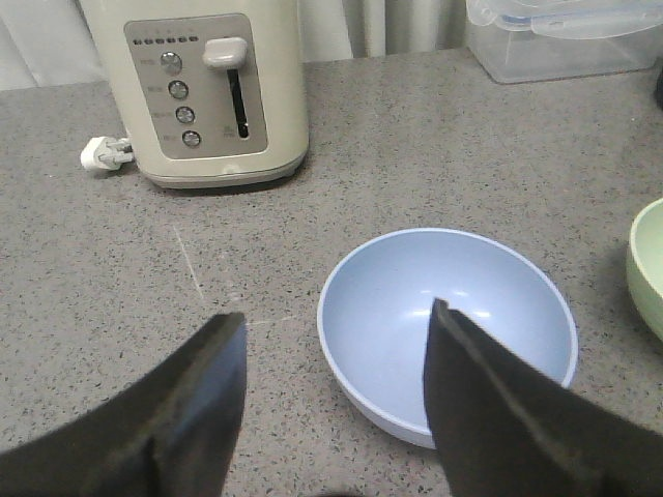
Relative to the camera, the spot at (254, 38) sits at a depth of 34.8 cm.
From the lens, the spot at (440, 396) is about 10.7 cm away.
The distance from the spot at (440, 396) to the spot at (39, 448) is 7.4 cm.
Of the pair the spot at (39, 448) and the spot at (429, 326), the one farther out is the spot at (429, 326).
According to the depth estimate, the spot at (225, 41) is 34.0 cm from the camera.
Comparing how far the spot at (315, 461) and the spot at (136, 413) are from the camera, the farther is the spot at (315, 461).
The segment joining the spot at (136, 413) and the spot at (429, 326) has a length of 6.7 cm.
